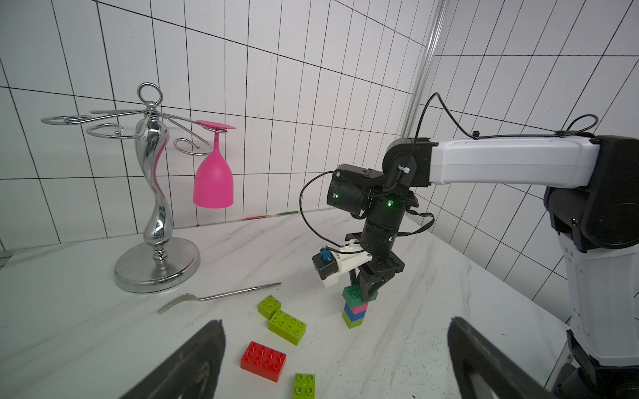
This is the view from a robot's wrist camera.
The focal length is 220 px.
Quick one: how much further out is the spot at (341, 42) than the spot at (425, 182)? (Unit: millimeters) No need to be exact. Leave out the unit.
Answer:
364
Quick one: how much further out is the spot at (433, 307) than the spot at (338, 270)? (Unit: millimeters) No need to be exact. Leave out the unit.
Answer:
183
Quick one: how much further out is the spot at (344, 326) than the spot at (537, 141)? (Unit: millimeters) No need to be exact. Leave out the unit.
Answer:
177
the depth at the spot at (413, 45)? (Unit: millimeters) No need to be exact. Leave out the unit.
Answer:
820
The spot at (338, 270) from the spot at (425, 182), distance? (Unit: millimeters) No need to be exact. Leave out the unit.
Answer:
180
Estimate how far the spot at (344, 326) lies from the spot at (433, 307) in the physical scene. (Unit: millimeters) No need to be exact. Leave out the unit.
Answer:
237
